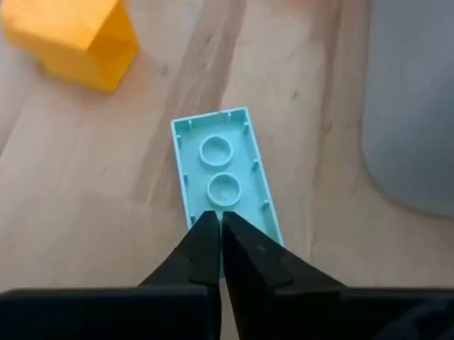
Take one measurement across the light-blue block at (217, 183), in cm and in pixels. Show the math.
Actual size ≈ 3.1 cm
Edge pixels: (181, 190), (265, 174)
Size in the image = sqrt((265 - 181)^2 + (190 - 174)^2) = 86 px
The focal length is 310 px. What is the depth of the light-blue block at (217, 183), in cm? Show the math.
Distance = focal length * actual size / size in the image = 310 * 3.1 / 86 = 11.2 cm
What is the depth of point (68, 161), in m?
0.122
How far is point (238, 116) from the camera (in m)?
0.119
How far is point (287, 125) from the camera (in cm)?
12.2
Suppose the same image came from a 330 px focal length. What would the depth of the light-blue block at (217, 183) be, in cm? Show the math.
Distance = focal length * actual size / size in the image = 330 * 3.1 / 86 = 11.9 cm
